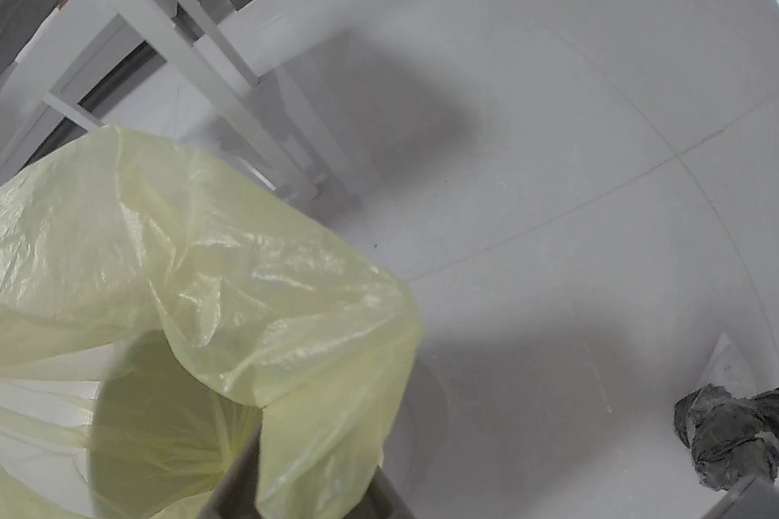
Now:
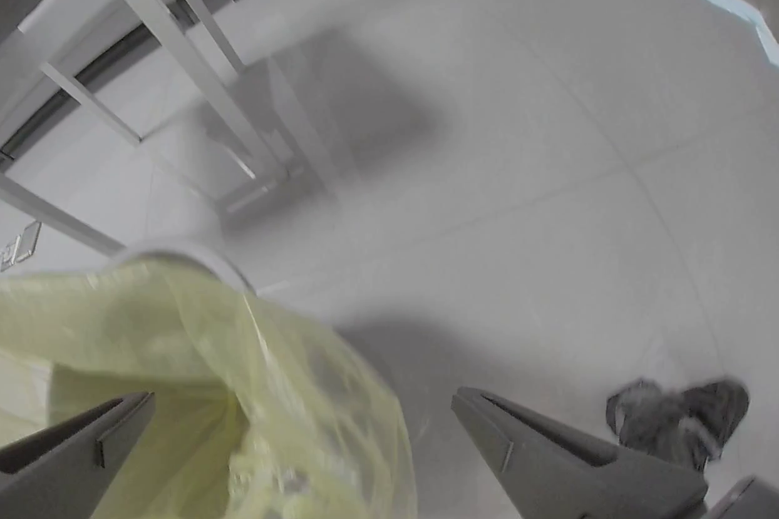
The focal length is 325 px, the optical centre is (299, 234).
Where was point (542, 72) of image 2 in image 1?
[573, 58]
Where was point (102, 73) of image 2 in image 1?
[107, 97]
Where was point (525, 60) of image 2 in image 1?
[554, 47]
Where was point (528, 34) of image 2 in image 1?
[552, 19]
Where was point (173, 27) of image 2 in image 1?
[179, 41]
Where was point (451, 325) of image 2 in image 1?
[511, 343]
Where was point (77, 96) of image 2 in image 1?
[83, 124]
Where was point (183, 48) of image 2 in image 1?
[190, 62]
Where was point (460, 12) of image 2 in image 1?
[477, 1]
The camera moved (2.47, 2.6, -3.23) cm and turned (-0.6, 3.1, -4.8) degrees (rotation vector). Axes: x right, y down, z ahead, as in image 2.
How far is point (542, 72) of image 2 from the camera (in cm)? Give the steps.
Same point in image 1: (573, 58)
Lens distortion: too large to triangulate
Depth by eye ≈ 41.8 cm
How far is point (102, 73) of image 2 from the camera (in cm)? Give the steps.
Same point in image 1: (107, 97)
Lens distortion: too large to triangulate
Depth by eye ≈ 123.2 cm
